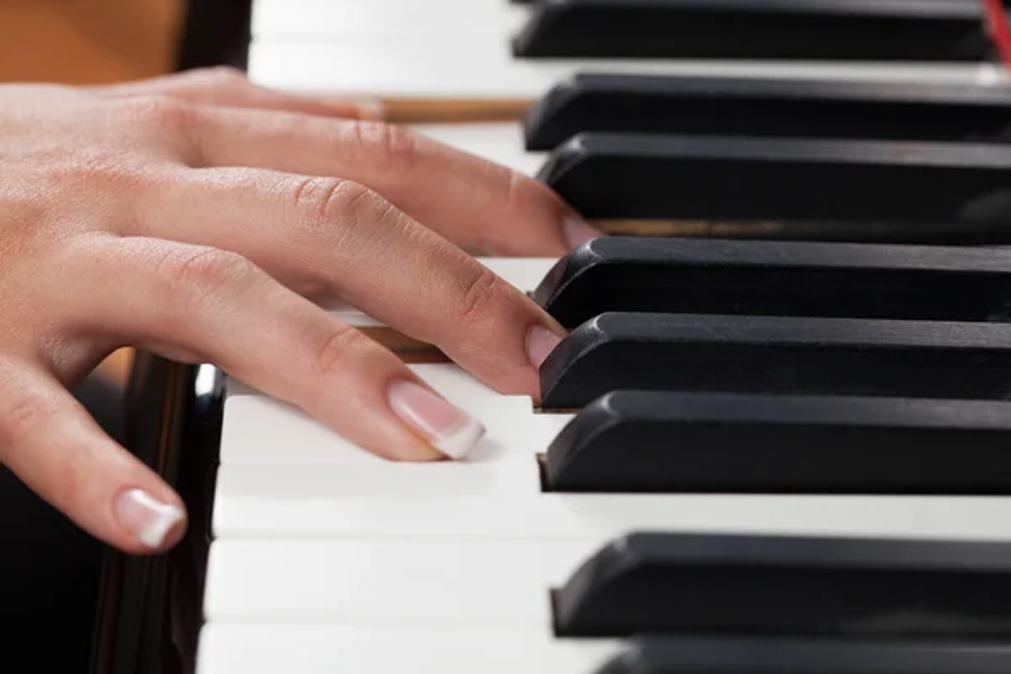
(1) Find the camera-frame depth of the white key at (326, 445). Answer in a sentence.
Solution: The white key at (326, 445) sits about 12.5 in away.
